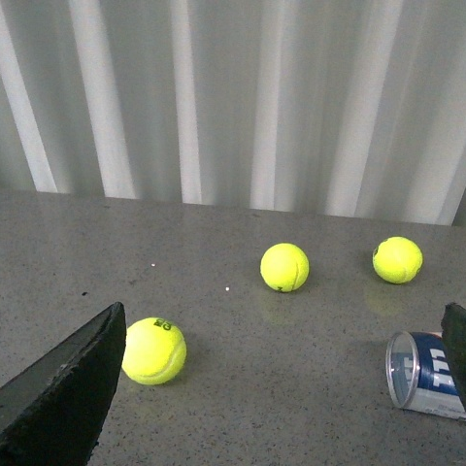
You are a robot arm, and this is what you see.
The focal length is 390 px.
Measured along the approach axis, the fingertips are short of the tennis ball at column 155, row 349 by 19.7 centimeters.
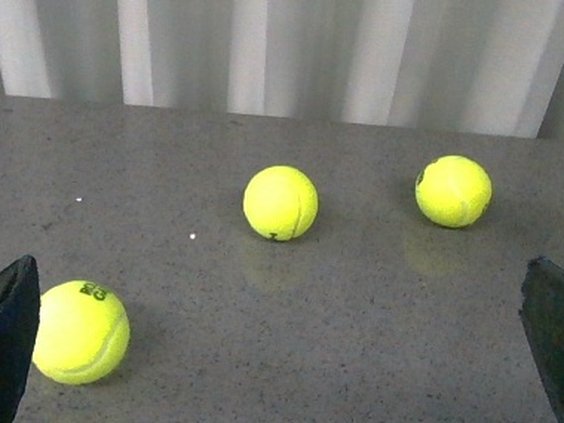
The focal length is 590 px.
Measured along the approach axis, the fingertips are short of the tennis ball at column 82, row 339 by 19.1 centimeters.
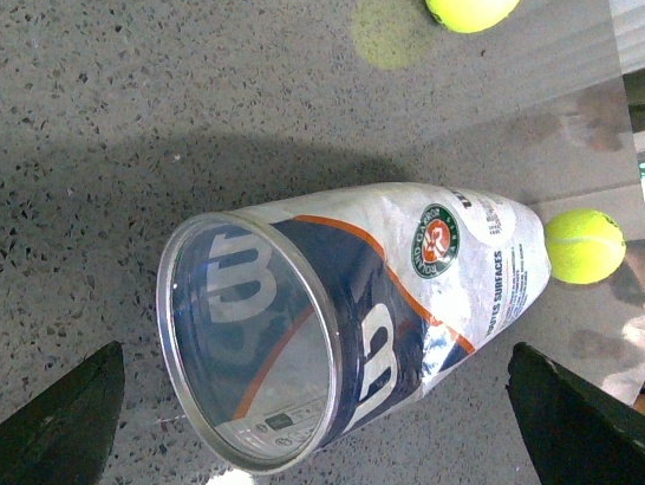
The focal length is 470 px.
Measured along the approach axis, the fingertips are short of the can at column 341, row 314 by 1.9 centimeters.
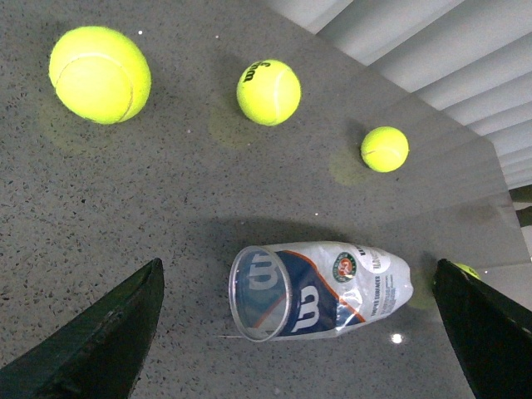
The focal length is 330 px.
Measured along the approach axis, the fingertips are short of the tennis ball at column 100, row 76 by 15.8 centimeters.
